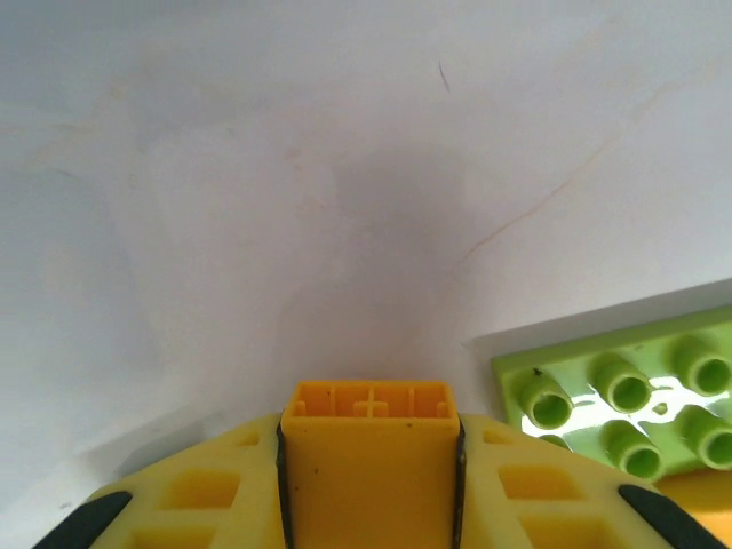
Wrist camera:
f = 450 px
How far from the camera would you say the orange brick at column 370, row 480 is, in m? approx. 0.077 meters
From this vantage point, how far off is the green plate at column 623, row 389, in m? approx. 0.096 meters
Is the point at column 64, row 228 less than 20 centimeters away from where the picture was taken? yep
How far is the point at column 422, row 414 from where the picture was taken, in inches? approx. 3.4 inches
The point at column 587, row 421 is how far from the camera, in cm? approx. 9.8 centimeters
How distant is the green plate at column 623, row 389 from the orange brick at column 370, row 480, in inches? approx. 2.3 inches
